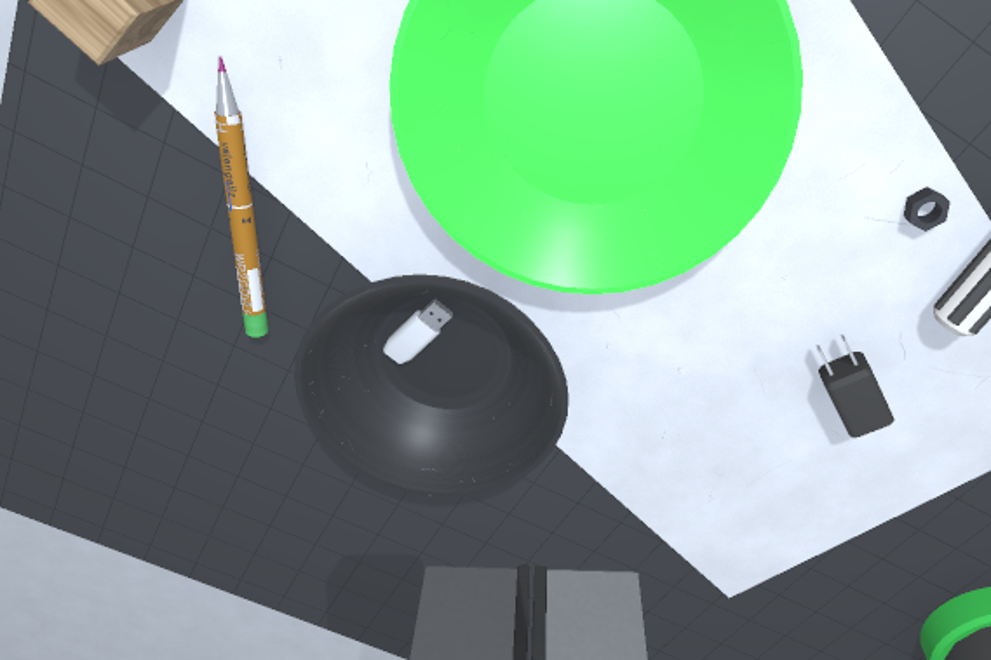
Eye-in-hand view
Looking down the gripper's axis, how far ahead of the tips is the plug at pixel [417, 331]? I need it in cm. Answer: About 25.0 cm
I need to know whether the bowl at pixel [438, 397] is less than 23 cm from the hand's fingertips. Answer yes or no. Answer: No
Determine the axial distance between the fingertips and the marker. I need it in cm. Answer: About 25.7 cm
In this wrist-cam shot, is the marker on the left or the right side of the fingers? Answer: Left
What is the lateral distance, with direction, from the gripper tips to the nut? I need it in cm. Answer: Right: 17.6 cm
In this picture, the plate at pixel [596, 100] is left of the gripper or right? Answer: Right
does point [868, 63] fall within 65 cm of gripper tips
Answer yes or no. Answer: Yes
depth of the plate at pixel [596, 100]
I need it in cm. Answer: About 32.7 cm
